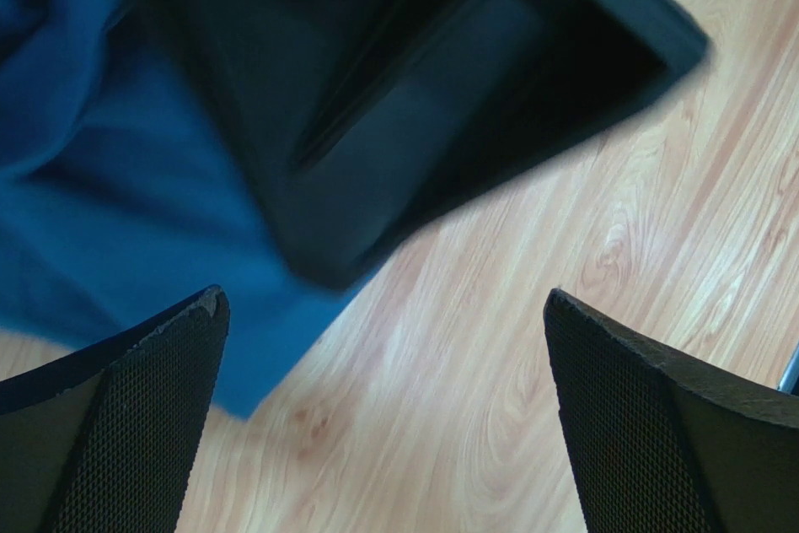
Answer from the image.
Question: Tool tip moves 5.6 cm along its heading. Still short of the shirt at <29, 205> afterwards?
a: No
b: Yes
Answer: a

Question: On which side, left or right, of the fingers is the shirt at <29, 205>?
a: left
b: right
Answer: a

